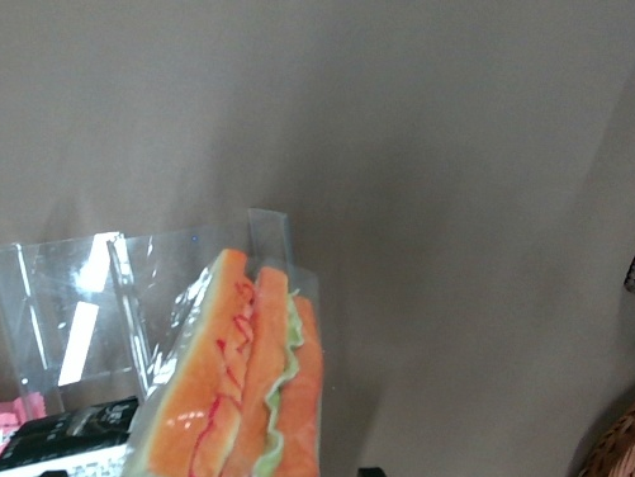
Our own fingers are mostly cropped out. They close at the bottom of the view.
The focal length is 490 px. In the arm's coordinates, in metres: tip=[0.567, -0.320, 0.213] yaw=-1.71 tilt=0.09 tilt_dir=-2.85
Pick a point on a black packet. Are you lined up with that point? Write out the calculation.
Black packet: at (84, 443)
Where the gripper would land: (218, 472)
Gap right in the image: about -0.068 m
Gap up in the image: about -0.030 m, ignoring height (the point only appears above the landing spot because of the viewpoint)
Image right, in the arm's axes = (cos(yaw), sin(yaw)) = (cos(-1.71), sin(-1.71)) = (-0.139, -0.990)
Image up, in the arm's axes = (-sin(yaw), cos(yaw)) = (0.990, -0.139)
Move = gap right * image right + gap up * image up = -0.068 * (-0.139, -0.990) + (-0.030) * (0.990, -0.139) = (-0.020, 0.071) m
Goal = tip + move = (0.567, -0.320) + (-0.020, 0.071) = (0.547, -0.249) m
Distance to move = sqrt((-0.020)^2 + 0.071^2) = 0.074 m
Lined up (within 0.02 m)? 0.074 >= 0.02, so no
